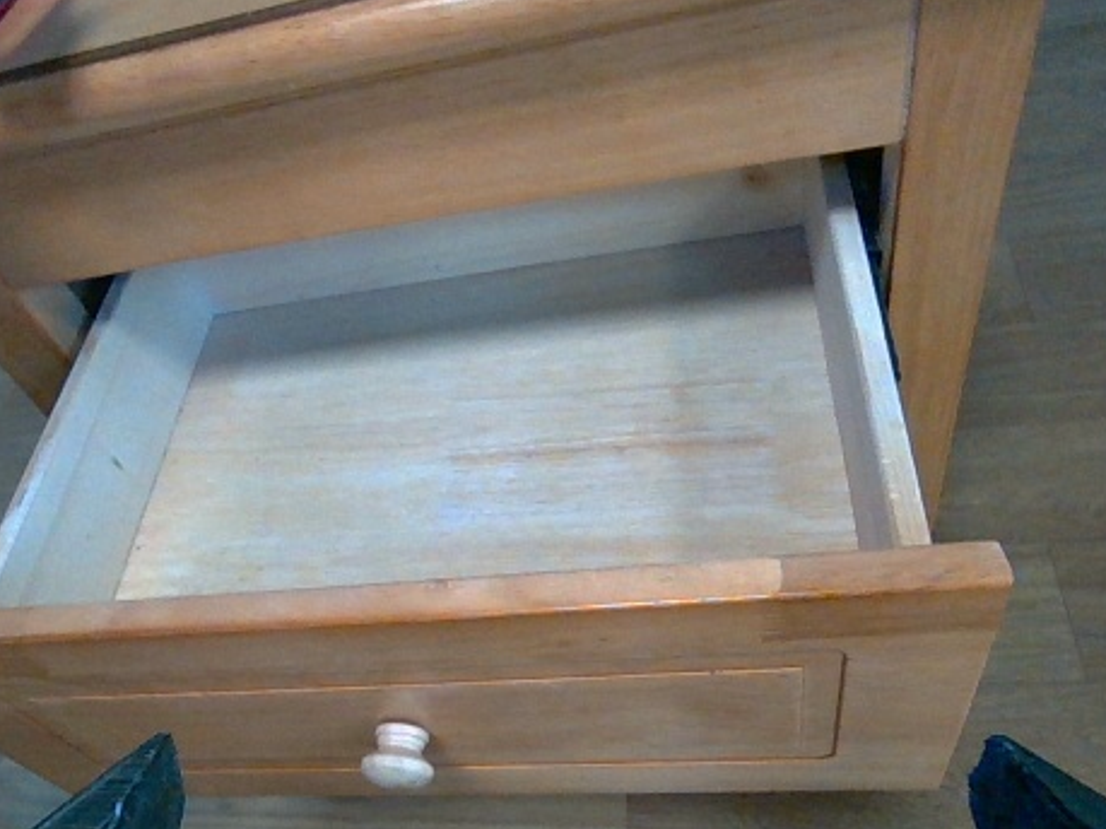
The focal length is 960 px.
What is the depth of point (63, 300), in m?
0.466
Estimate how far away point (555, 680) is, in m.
0.299
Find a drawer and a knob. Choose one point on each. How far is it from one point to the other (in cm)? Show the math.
Drawer: pixel (432, 608), depth ≈ 27.5 cm
Knob: pixel (401, 757), depth ≈ 32.4 cm
Difference across the image ≈ 5.5 cm
Depth difference = 32.4 - 27.5 = 4.9 cm
Total distance = √(difference across the image² + depth difference²) = √(5.5² + 4.9²) = 7.4 cm
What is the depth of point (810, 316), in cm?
44.5
